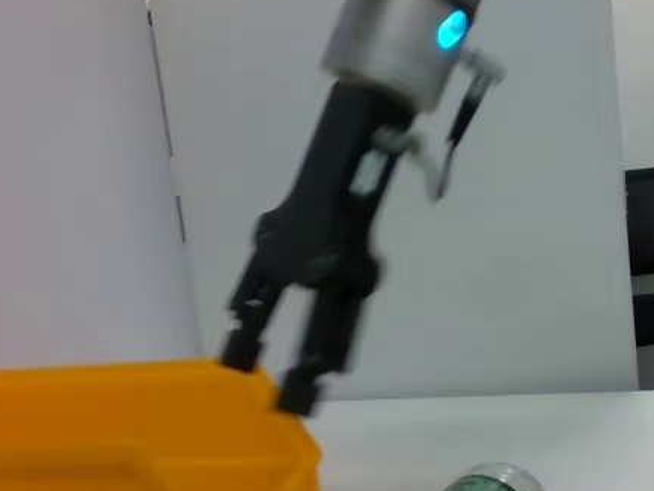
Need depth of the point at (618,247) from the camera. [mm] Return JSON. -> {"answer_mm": 732}
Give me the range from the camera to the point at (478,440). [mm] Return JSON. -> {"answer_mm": 676}
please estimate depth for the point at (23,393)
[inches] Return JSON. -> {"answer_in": 21.9}
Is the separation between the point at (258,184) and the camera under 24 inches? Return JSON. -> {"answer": false}
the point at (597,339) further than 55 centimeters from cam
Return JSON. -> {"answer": true}
